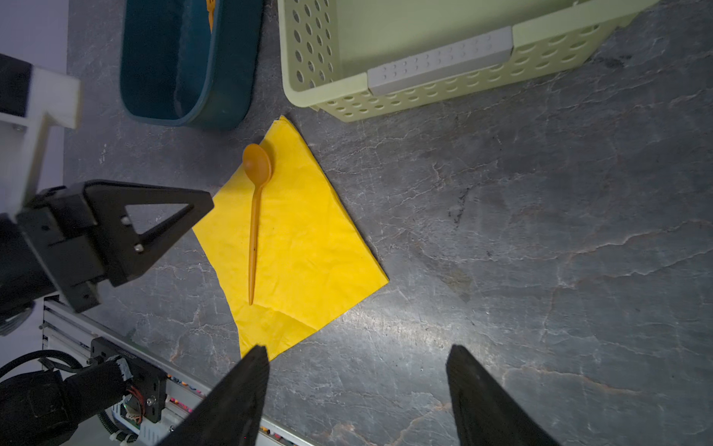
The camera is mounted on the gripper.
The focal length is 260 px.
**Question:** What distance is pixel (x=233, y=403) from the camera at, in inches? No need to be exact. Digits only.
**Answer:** 3

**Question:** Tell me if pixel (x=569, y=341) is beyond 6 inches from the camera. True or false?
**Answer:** true

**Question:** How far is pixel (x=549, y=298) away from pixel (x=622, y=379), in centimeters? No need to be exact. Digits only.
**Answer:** 6

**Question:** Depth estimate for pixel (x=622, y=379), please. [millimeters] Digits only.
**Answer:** 180

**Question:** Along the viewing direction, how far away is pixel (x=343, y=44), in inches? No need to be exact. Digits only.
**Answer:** 10

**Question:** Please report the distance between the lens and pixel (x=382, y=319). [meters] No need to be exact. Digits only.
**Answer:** 0.25

